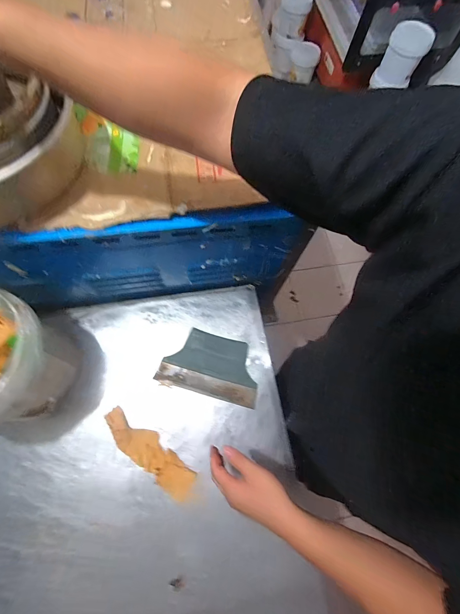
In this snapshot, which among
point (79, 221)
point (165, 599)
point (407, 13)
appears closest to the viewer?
point (79, 221)

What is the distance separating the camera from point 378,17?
5.136 ft

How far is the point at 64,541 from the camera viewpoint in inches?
17.73

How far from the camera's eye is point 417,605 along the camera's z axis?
27.0cm

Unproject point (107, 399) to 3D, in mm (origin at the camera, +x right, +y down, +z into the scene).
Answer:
(-244, 183, 530)

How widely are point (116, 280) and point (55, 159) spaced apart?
0.701 feet

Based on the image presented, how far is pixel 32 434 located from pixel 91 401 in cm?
10.9

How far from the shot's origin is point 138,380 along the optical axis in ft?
1.78

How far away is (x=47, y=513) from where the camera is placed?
0.46m

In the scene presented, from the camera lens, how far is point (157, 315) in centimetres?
59.2

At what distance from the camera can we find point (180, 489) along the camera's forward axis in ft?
1.54

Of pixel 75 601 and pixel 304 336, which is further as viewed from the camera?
pixel 304 336

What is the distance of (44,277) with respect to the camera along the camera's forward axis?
18.90 inches

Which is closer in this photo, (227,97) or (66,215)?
(227,97)

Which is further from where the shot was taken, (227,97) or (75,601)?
(75,601)

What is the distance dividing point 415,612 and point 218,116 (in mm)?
514

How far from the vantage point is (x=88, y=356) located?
22.00 inches

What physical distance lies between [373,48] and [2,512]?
2.73 m

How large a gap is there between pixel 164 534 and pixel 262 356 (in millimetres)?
354

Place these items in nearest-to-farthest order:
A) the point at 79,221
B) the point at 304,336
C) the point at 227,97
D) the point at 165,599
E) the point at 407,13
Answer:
the point at 227,97, the point at 79,221, the point at 165,599, the point at 304,336, the point at 407,13

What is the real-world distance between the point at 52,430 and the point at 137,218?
42.2 cm

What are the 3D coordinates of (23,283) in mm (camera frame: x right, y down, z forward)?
(-375, -43, 484)

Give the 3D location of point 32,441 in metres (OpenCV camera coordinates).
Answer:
(-0.360, 0.246, 0.487)
